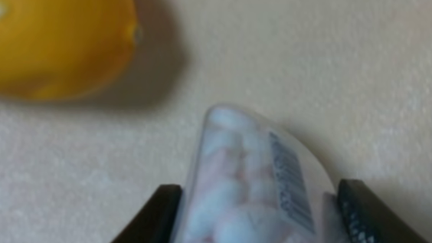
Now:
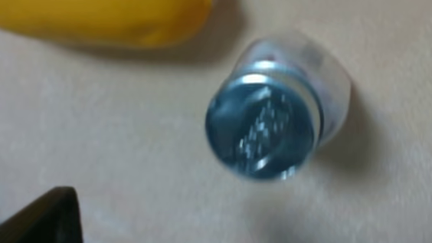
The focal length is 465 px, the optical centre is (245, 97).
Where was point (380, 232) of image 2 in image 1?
out of view
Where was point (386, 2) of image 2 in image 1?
[365, 41]
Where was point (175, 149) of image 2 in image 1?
[99, 214]
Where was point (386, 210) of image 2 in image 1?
out of view
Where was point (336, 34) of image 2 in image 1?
[302, 78]
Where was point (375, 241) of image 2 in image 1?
out of view
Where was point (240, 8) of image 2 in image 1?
[181, 41]
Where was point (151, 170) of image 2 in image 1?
[69, 239]
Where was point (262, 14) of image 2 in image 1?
[208, 51]
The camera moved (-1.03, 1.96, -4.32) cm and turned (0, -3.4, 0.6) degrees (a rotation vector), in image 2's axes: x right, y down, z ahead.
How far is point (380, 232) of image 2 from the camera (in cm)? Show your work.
Match in image 1: out of view, so can't triangulate
Depth by eye ~ 20.9 cm
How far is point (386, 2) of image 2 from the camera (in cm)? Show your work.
Match in image 1: (365, 41)
Lens distortion: small
Without the rotation = (365, 41) rotated by (0, 3.4, -0.6) degrees = (394, 39)
Parallax in y = 39 - 2 = 37 px
Pixels from centre = 39 - 97 = -58 px
Depth = (focal length * move down - pixels from centre * move ahead) / parallax = (465 * 1.96 - (-58) * (-4.32)) / 37 = (911.4 - 250.56) / 37 = 660.84 / 37 = 17.9 cm
